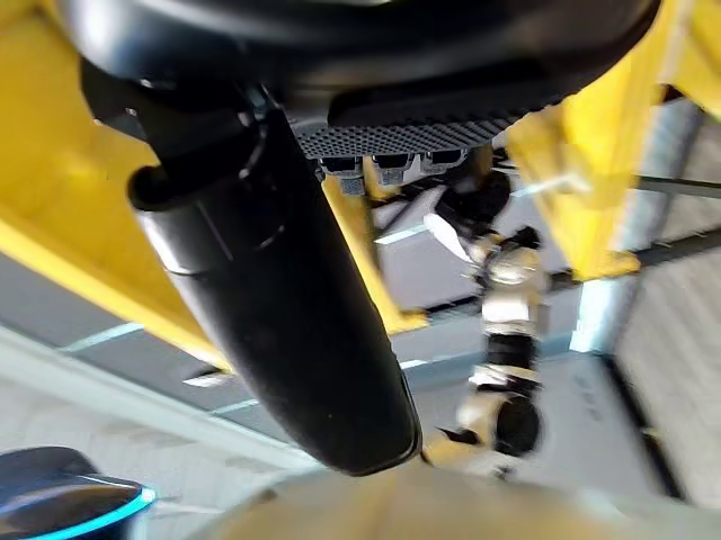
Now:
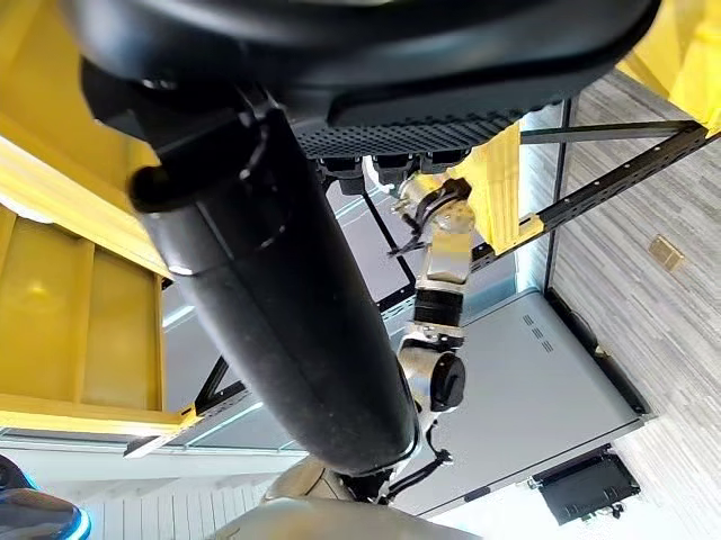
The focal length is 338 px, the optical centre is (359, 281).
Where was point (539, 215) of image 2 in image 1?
[636, 254]
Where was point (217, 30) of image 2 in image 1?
on the gripper
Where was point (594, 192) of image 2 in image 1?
[693, 245]
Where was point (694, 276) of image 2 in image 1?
out of view
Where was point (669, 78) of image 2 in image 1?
out of view
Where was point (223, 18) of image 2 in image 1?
on the gripper
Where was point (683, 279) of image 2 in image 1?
out of view
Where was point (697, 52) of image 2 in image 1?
out of view
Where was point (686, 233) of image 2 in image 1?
out of view
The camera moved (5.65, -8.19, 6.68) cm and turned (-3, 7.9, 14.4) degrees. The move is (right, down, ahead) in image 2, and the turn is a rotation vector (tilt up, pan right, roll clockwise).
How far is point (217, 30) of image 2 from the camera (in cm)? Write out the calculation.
Match in image 1: it moves with the camera, so can't triangulate
Depth: about 4.0 cm
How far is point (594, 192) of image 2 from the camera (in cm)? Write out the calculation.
Match in image 1: (693, 245)
Lens distortion: small
Corrected for the turn = (693, 245) rotated by (3, -7.9, -14.4) degrees = (596, 163)
Parallax in y = 163 - 192 = -29 px
Pixels from centre = 163 - 281 = -118 px
Depth = (focal length * move down - pixels from centre * move ahead) / parallax = (338 * (-8.19) - (-118) * 6.68) / (-29) = (-2768.22 - (-788.24)) / (-29) = -1979.98 / (-29) = 68.3 cm
